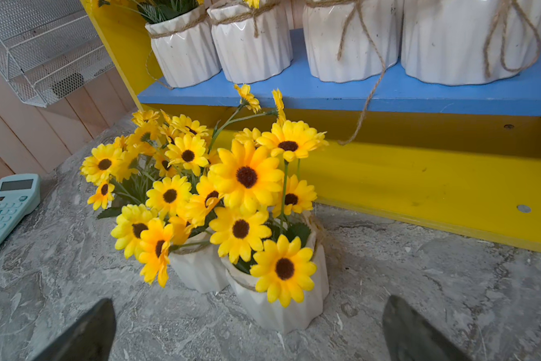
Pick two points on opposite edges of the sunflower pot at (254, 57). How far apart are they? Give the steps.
Actual size: about 8.7 cm
Edge pixels: (215, 45), (289, 28)
Size in pixels = sqrt((289 - 215)^2 + (45 - 28)^2) = 76 px
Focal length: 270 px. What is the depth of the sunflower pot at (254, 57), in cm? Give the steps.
Distance = focal length * actual size / size in pixels = 270 * 8.7 / 76 = 30.9 cm
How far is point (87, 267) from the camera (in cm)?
38.9
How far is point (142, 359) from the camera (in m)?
0.275
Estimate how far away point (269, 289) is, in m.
0.170
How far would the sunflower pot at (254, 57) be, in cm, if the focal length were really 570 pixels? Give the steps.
Distance = focal length * actual size / size in pixels = 570 * 8.7 / 76 = 65.2 cm
